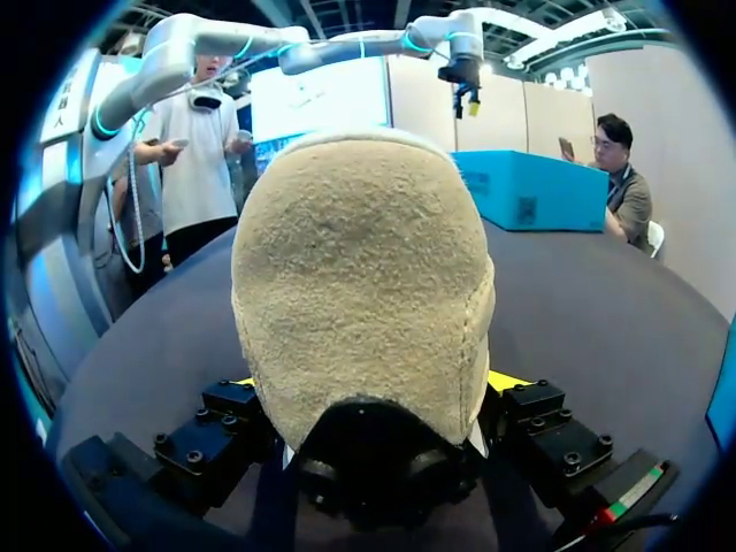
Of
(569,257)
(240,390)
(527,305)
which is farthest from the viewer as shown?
(569,257)

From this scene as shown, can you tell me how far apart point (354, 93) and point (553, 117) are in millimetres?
2088

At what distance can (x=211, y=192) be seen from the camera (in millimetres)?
815

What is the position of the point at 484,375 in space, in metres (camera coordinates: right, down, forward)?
(0.031, 0.028, 0.066)

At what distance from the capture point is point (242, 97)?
1.573 m

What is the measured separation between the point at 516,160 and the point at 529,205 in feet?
0.271

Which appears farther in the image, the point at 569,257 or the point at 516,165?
the point at 516,165

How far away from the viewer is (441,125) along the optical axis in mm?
1778

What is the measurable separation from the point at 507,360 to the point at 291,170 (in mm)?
157

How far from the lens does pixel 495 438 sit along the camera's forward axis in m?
0.068

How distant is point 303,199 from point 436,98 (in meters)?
2.311

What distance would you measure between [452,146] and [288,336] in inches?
91.58

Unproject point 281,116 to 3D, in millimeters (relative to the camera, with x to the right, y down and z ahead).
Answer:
(-788, -1271, 1412)

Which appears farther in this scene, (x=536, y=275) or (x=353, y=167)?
(x=536, y=275)

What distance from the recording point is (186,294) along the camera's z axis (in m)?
0.252

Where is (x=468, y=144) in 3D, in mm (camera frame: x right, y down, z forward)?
(784, -1287, 1893)

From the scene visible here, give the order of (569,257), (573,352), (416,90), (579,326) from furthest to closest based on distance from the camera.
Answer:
(416,90), (569,257), (579,326), (573,352)

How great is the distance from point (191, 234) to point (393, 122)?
1635 mm

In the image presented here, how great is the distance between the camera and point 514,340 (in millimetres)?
154

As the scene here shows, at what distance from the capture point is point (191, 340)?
0.170m

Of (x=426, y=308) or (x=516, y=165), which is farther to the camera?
(x=516, y=165)

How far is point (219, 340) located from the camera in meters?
0.172

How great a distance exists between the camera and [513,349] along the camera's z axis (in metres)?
0.148
